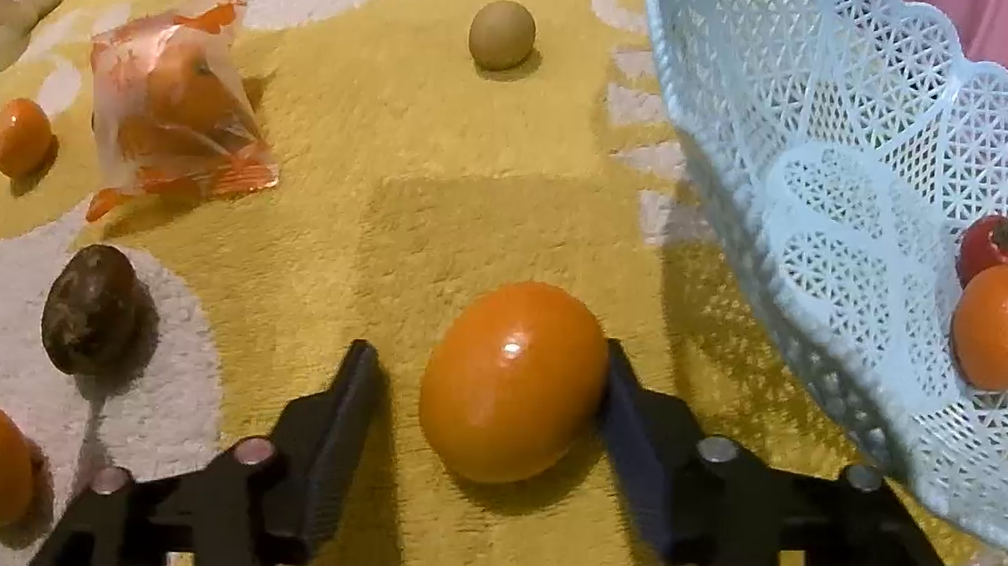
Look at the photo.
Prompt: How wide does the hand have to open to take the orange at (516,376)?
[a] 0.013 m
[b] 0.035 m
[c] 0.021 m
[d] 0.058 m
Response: [b]

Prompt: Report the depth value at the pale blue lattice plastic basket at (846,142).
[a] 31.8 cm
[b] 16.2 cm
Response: [b]

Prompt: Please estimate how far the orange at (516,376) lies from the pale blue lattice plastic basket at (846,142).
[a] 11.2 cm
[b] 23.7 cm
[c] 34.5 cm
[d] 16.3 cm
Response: [d]

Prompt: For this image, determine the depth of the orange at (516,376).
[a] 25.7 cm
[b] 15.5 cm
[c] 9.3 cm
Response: [c]

